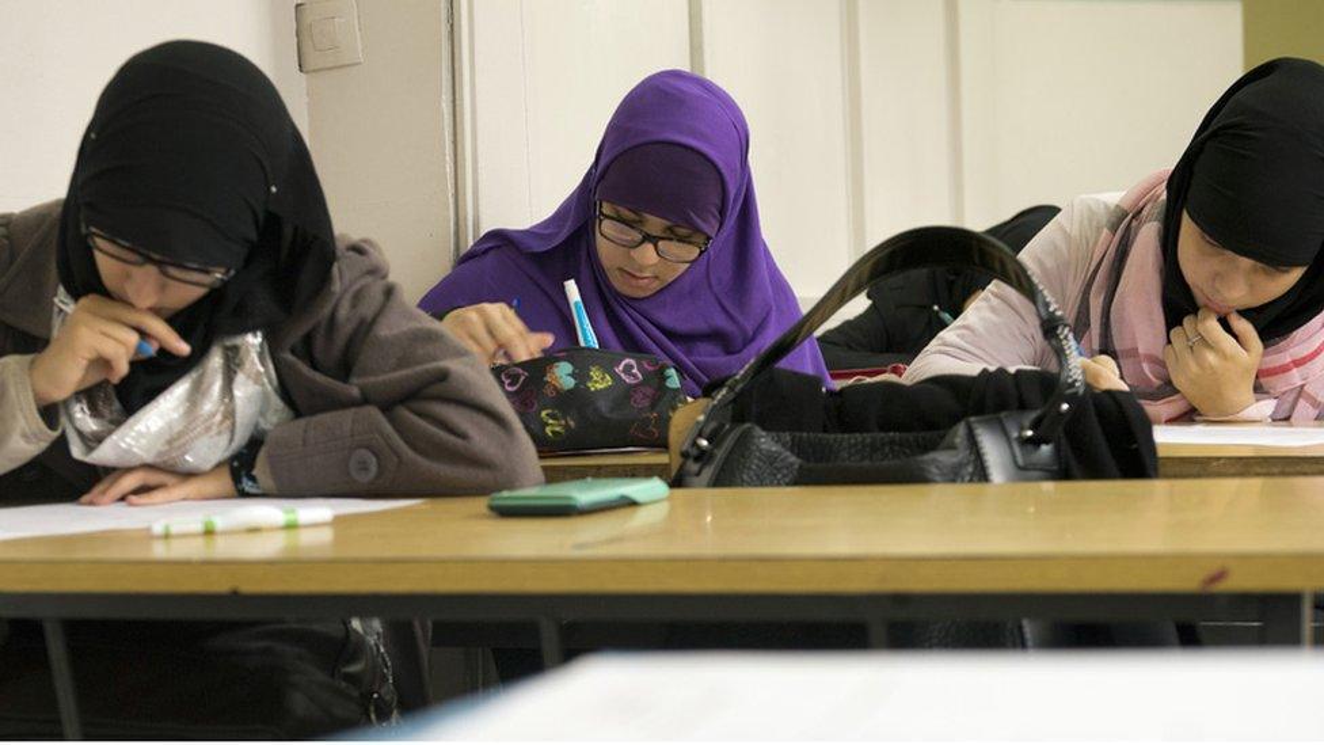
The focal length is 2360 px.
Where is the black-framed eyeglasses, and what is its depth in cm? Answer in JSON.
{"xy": [156, 261], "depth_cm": 195.8}
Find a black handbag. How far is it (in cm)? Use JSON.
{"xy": [894, 451], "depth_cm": 188.7}
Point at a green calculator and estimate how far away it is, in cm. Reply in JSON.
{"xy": [578, 497], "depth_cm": 168.4}
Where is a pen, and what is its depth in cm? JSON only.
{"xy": [243, 520], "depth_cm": 168.4}
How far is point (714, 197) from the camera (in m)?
2.871
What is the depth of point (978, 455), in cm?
182.8
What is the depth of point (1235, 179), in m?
2.667
